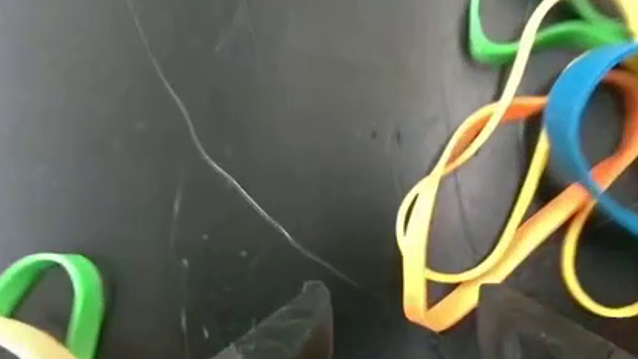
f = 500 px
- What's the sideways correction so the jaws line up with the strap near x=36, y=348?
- 8.4 cm to the left
